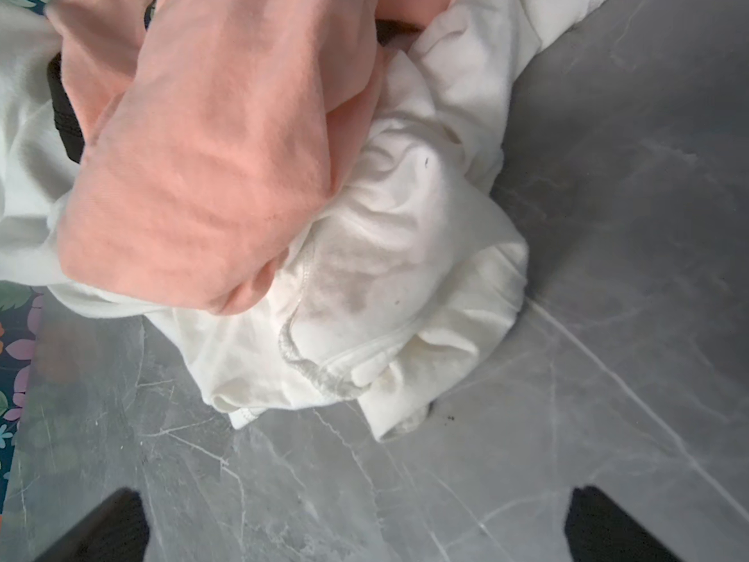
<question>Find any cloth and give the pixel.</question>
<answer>(410,289)</answer>
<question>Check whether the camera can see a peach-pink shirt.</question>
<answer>Yes.</answer>
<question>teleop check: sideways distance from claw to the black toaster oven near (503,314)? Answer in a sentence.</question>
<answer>I don't see the black toaster oven anywhere in the frame.</answer>
